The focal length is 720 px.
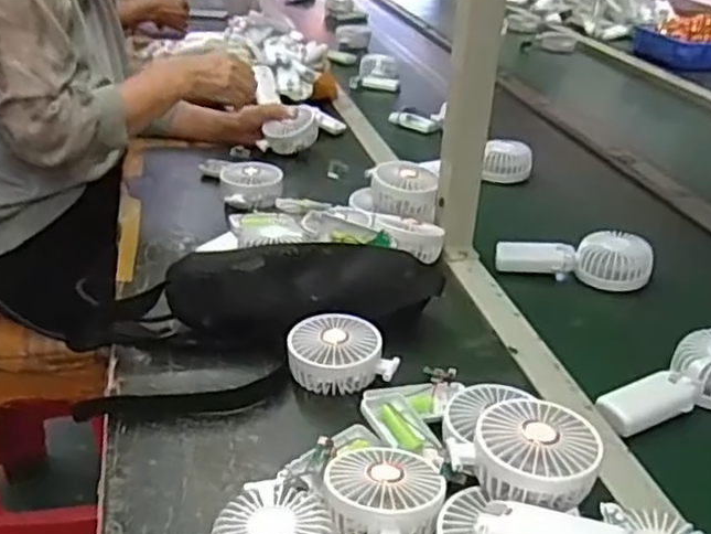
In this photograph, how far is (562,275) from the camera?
95.3cm

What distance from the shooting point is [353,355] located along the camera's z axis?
0.670 metres

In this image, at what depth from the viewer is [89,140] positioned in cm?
99.8

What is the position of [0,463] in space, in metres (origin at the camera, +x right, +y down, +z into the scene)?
(-0.818, 0.455, 1.601)

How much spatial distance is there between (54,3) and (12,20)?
0.063 metres

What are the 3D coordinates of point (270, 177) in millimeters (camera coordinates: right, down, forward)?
(-126, -128, 1089)

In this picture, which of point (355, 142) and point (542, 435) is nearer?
point (542, 435)

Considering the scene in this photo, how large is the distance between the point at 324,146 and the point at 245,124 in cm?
15.1

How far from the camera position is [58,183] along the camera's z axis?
108.4cm

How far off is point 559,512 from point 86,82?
90.8cm

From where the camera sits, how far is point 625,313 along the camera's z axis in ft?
2.810

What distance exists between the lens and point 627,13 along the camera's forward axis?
95.08 inches

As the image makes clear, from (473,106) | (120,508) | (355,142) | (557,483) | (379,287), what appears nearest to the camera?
(557,483)

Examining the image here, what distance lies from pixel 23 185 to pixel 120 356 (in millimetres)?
452

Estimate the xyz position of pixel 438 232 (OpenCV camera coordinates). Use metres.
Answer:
(0.104, -0.040, 0.931)

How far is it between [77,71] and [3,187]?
19.3cm

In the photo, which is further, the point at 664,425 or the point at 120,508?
the point at 664,425

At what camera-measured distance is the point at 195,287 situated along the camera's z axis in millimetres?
719

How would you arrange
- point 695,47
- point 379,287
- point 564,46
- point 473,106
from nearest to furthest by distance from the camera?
1. point 379,287
2. point 473,106
3. point 695,47
4. point 564,46

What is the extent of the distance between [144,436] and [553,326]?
0.457 m

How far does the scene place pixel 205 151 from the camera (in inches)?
52.61

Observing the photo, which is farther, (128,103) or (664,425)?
(128,103)

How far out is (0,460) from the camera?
1605 mm
